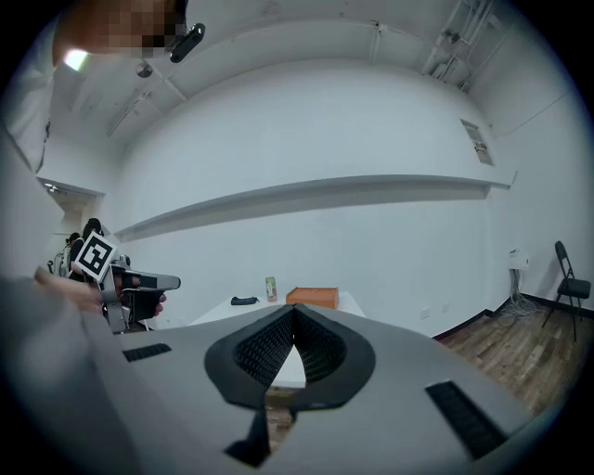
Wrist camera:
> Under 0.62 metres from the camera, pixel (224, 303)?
Nope.
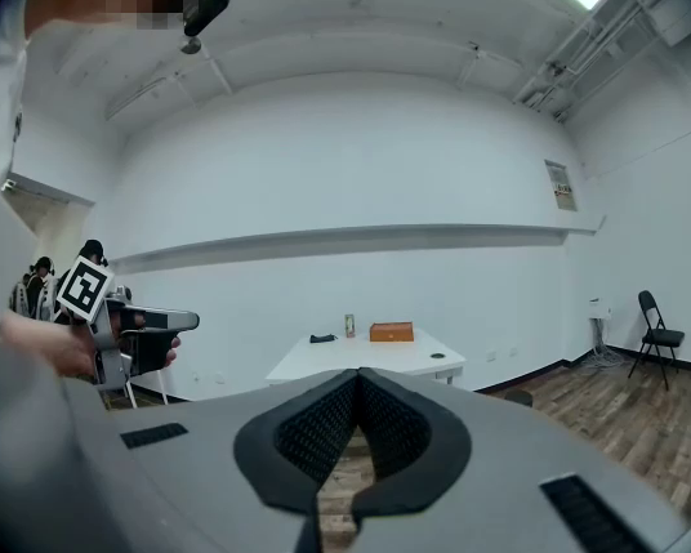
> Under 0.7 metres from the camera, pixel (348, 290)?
Nope.
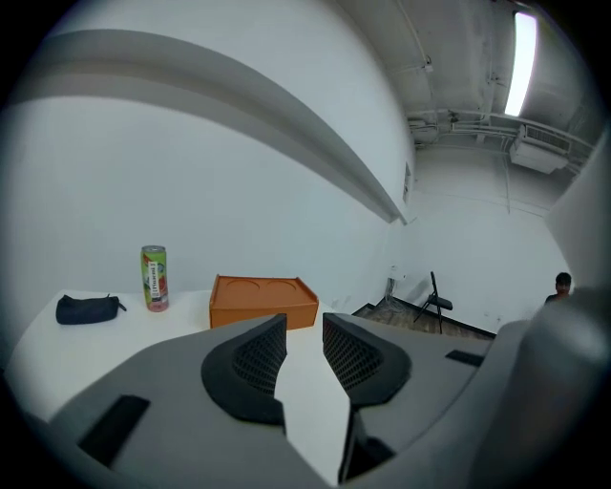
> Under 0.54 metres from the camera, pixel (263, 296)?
Yep.
